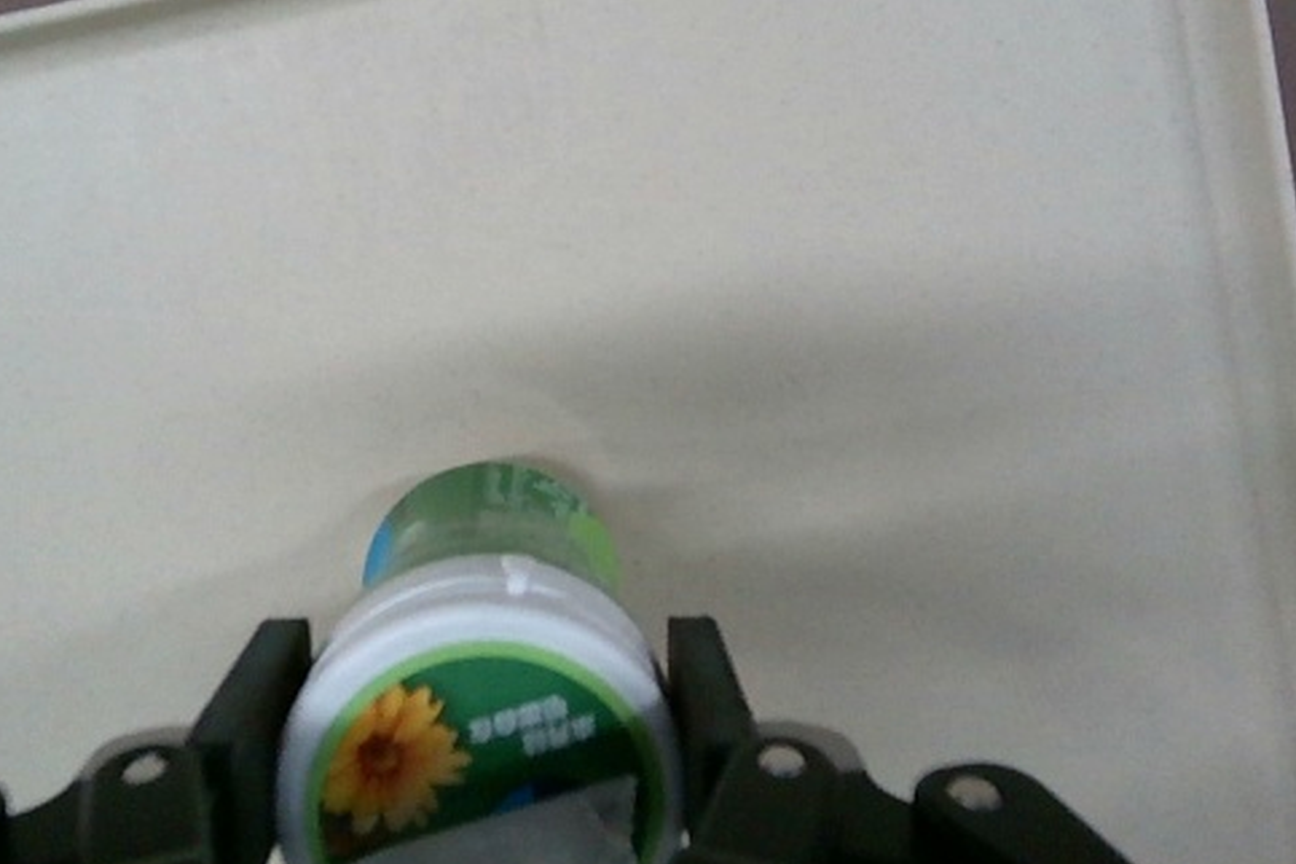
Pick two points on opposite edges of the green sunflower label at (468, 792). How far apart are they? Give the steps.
Actual span ≈ 4.6 cm
Opposite edges: (309, 792), (661, 792)
Apparent span = 661 − 309 = 352 px
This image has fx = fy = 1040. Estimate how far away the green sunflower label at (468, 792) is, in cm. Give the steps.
Distance = focal length × actual span ÷ apparent span = 1040 × 4.6 ÷ 352 = 13.6 cm
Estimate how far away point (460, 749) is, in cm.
13.3
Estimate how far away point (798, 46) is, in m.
0.221
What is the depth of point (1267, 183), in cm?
22.1
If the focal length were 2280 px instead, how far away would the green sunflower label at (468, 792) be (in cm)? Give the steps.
Distance = focal length × actual span ÷ apparent span = 2280 × 4.6 ÷ 352 = 29.8 cm
